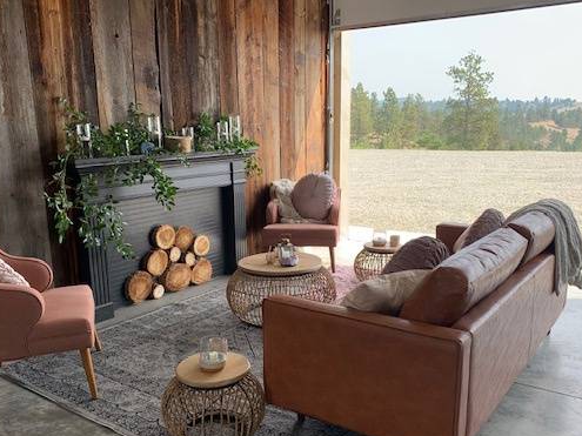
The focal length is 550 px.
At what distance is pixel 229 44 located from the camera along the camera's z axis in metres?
4.89

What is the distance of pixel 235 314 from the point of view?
372cm

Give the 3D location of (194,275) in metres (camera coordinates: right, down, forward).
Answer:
(-0.79, 0.47, 4.51)

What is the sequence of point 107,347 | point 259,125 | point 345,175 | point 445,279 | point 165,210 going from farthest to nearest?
point 345,175 → point 259,125 → point 165,210 → point 107,347 → point 445,279

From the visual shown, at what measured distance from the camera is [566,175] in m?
7.69

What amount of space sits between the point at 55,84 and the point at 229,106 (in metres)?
1.68

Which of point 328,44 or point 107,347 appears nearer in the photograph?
point 107,347

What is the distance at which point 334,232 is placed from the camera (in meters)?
4.85

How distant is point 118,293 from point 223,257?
1147mm

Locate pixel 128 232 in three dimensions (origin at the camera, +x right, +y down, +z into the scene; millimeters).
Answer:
(-1214, 106, 4086)

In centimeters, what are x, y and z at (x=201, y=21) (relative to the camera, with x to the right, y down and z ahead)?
(-75, -164, 462)

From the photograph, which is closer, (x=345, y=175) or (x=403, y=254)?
(x=403, y=254)

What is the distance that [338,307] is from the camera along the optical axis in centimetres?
216

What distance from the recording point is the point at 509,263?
2.35m

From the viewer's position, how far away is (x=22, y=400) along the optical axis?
2.68m

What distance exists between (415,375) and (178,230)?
2861 mm

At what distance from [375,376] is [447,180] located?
23.3 ft

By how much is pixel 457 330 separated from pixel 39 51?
305 centimetres

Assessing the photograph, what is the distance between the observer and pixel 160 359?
3.14 metres

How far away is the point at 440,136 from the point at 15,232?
5.93 meters

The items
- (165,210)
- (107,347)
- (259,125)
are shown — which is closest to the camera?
(107,347)

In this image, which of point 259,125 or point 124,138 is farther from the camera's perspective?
point 259,125

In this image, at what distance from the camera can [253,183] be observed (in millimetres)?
5253
